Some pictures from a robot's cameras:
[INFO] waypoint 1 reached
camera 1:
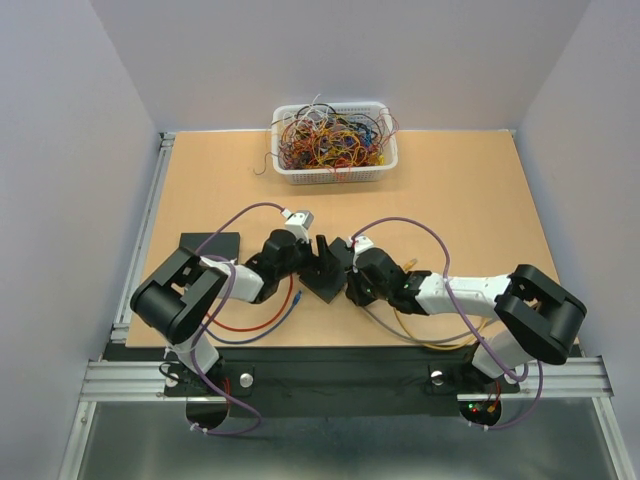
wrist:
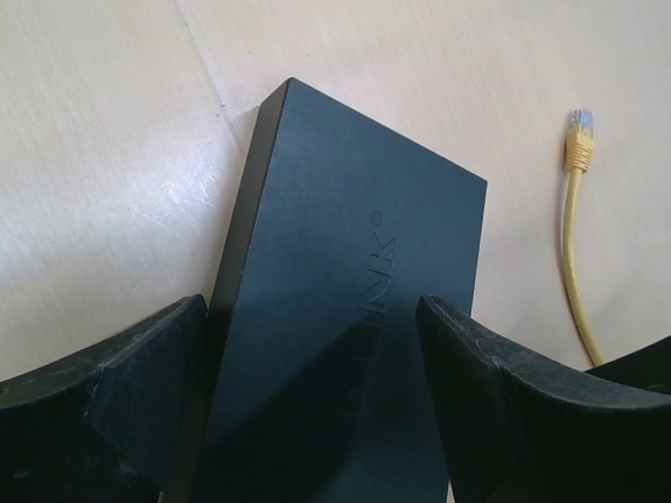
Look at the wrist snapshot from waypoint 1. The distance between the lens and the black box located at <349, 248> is 150 millimeters.
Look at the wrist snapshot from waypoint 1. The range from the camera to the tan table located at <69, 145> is 137 millimeters.
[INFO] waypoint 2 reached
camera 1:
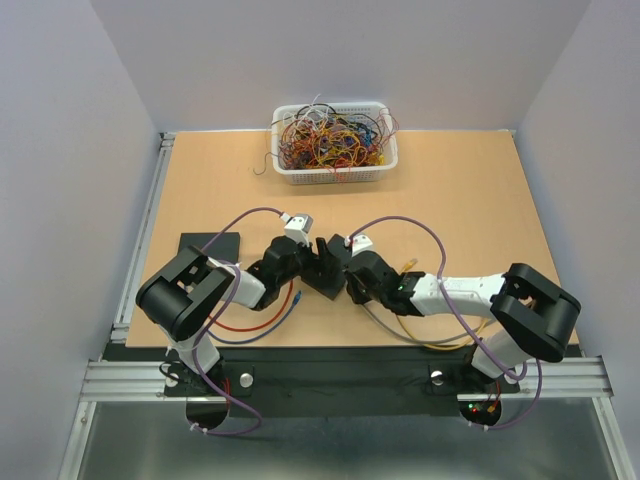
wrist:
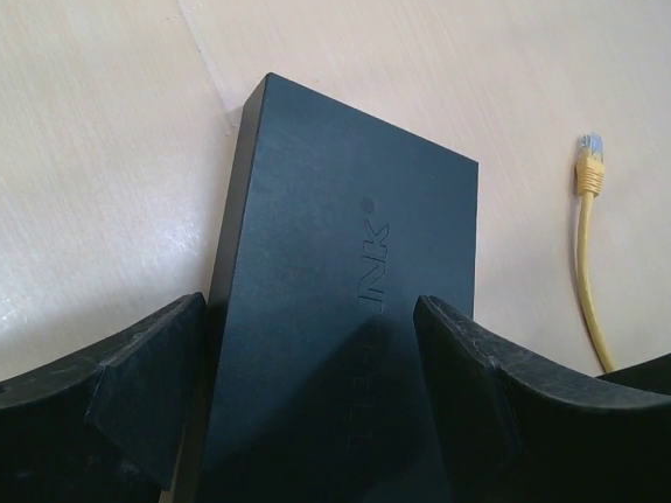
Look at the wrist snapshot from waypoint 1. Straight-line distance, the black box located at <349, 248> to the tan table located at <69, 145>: 92 millimeters.
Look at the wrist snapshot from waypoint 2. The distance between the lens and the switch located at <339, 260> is 147 millimeters.
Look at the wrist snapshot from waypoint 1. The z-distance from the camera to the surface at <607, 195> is 301 millimeters.
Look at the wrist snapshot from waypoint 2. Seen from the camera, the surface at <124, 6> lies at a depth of 157 millimeters.
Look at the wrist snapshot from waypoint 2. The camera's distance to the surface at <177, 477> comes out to 128 millimeters.
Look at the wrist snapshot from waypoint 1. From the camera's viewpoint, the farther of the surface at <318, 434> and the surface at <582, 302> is the surface at <582, 302>.
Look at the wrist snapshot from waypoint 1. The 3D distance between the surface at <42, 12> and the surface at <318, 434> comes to 152 millimeters.
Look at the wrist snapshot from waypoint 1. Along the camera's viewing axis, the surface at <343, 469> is 138 millimeters out.
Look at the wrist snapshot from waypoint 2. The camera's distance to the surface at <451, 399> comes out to 112 millimeters.
